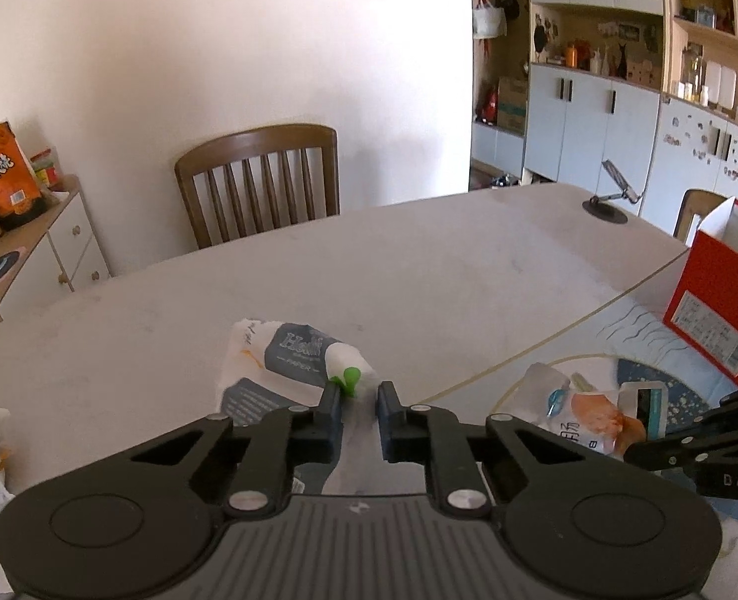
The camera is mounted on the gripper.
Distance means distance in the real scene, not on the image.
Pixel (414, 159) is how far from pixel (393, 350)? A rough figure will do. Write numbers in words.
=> one hundred six centimetres
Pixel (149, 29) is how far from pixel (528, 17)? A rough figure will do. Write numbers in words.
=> two hundred forty-one centimetres
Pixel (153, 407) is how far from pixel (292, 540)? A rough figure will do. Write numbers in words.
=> twenty-five centimetres
